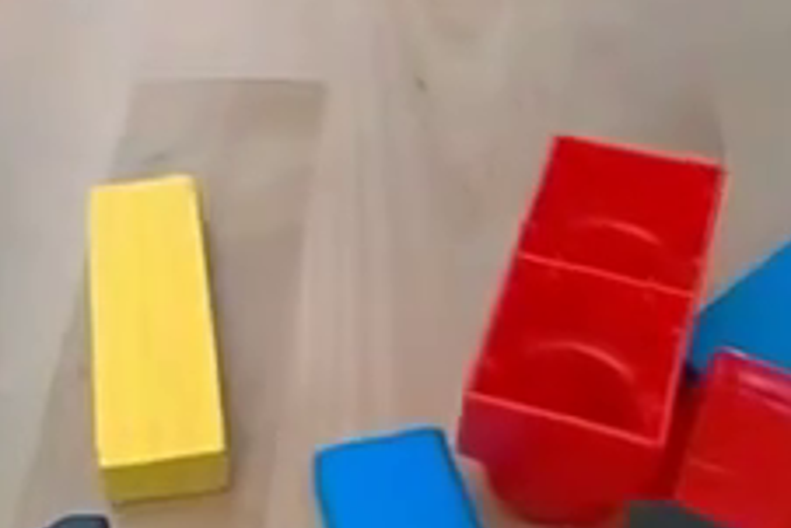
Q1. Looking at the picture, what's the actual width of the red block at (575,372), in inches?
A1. 1.2 inches.

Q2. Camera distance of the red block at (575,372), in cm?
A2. 18.6 centimeters.

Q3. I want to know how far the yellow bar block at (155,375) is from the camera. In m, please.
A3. 0.216 meters.

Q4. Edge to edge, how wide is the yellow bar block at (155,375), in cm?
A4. 2.3 centimeters.

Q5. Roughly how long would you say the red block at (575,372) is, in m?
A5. 0.068 meters.

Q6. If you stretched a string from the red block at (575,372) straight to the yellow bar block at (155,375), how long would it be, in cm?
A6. 7.7 centimeters.

